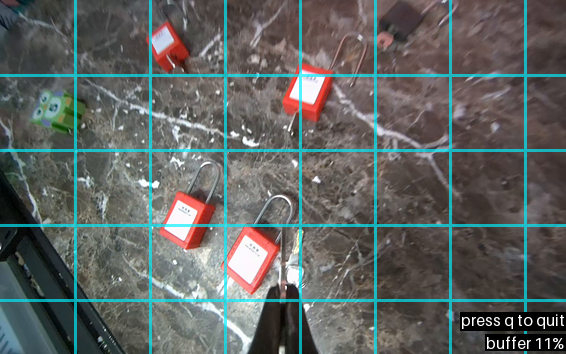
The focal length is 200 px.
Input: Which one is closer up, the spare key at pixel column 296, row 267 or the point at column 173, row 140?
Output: the spare key at pixel column 296, row 267
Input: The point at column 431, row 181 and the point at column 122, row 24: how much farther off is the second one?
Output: 5.2 in
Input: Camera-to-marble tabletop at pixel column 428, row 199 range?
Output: 7.1 in
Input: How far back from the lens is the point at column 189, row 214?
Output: 8.0 in
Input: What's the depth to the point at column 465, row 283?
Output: 6.4 in
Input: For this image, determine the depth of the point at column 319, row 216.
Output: 7.7 in
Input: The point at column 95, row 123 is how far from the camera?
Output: 11.2 in
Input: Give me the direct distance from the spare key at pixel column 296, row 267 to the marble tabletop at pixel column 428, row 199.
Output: 5.3 in
